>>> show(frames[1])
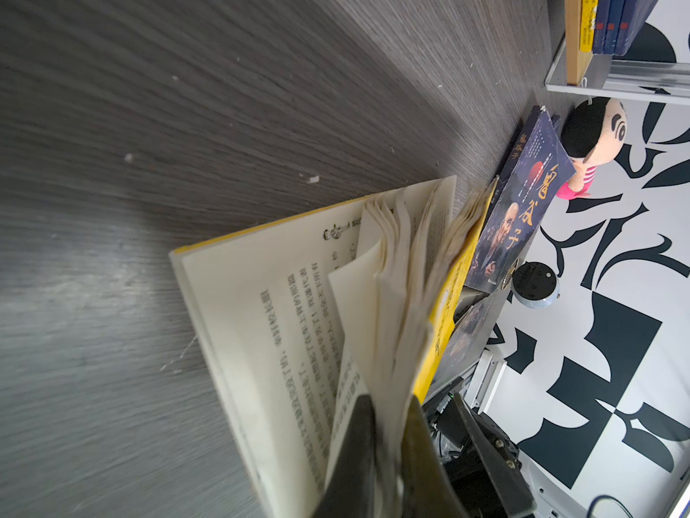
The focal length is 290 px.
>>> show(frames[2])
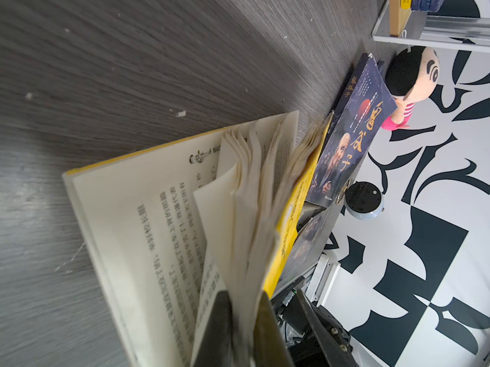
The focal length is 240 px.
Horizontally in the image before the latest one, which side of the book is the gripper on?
left
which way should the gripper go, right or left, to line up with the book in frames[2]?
right
